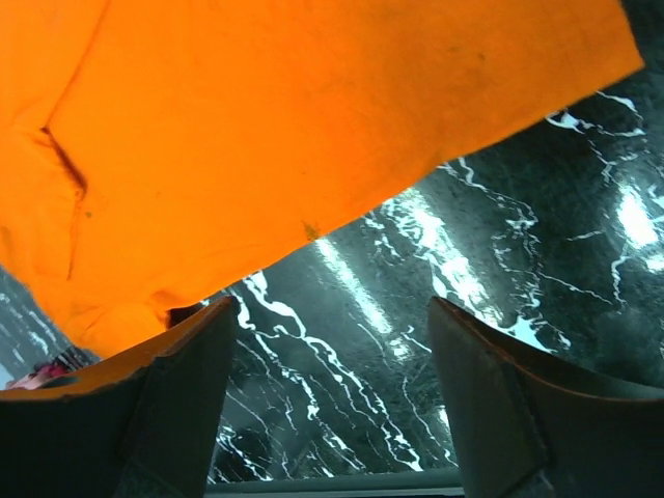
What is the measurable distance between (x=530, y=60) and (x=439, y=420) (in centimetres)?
23.5

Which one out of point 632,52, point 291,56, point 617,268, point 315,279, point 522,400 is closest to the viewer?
point 522,400

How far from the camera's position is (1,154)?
0.377m

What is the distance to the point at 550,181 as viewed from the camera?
0.187m

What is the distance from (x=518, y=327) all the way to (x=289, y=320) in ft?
0.533

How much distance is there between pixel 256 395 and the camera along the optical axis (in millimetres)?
385

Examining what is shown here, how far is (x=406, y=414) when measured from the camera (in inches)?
11.94

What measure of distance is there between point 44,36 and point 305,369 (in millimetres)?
315

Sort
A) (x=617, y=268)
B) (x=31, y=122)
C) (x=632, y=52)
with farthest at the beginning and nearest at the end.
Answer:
(x=31, y=122), (x=617, y=268), (x=632, y=52)

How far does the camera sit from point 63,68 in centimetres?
29.5

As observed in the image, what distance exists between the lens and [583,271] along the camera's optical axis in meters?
0.198

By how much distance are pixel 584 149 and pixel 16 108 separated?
0.421 metres

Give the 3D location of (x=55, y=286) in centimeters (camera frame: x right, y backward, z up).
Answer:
(-31.7, -45.4, -3.8)

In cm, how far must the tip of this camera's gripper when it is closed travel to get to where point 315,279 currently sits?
13.3

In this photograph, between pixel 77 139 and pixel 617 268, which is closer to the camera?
pixel 617 268

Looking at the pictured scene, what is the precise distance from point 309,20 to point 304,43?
0.011 metres

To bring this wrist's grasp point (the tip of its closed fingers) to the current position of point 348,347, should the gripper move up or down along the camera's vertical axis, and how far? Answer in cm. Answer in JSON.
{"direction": "down", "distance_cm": 4.9}

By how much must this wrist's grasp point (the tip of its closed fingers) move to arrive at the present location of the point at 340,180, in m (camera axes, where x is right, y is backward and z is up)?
(0.004, -0.086, 0.062)

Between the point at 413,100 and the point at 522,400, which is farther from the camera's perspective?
the point at 413,100

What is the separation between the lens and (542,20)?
160 millimetres

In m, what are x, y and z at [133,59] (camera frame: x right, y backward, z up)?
(-0.133, -0.264, 0.127)

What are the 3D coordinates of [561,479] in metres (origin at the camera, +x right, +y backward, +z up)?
(0.037, -0.066, -0.037)

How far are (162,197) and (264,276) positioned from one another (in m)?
0.101

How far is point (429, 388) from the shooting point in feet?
0.920

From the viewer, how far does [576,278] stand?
20.1cm

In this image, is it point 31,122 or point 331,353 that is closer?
point 331,353

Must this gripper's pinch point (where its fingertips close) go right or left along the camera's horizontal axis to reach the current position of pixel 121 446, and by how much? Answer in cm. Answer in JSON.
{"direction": "left", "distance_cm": 3.5}
